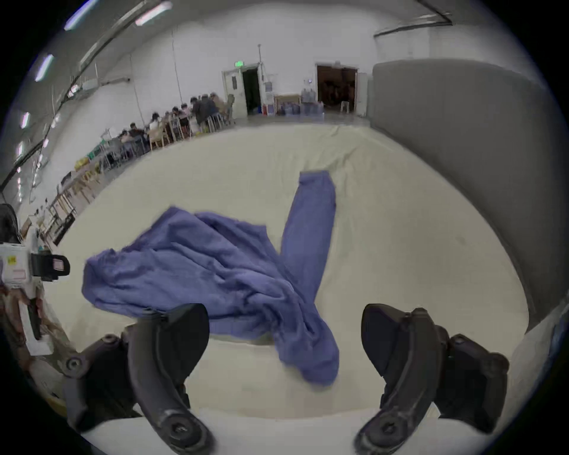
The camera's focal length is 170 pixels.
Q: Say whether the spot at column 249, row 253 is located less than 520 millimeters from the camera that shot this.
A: Yes
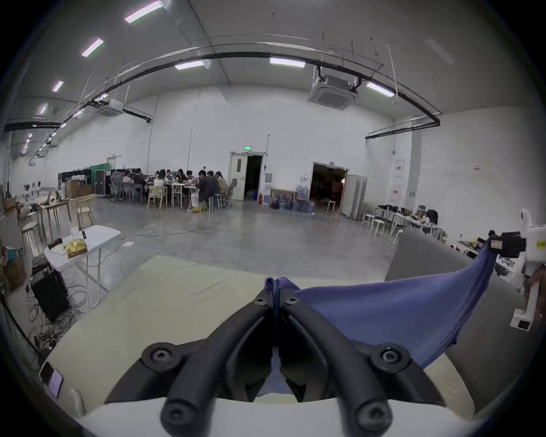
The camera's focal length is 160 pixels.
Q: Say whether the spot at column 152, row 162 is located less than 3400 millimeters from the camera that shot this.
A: No
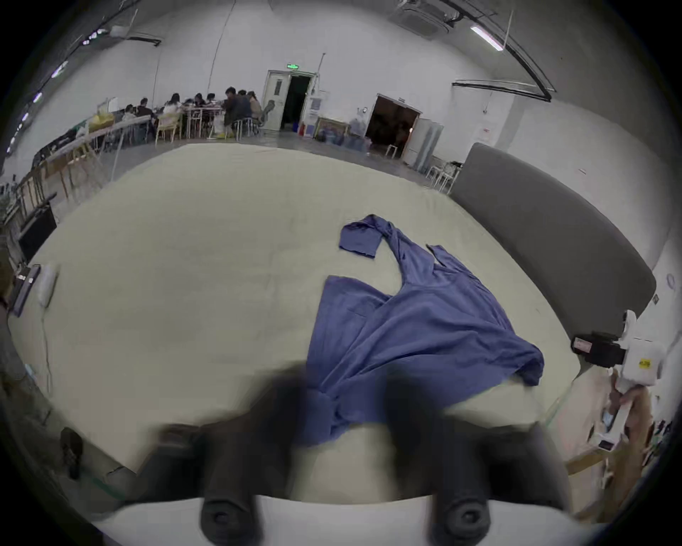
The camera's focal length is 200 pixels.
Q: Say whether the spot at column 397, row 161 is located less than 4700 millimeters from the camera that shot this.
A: No
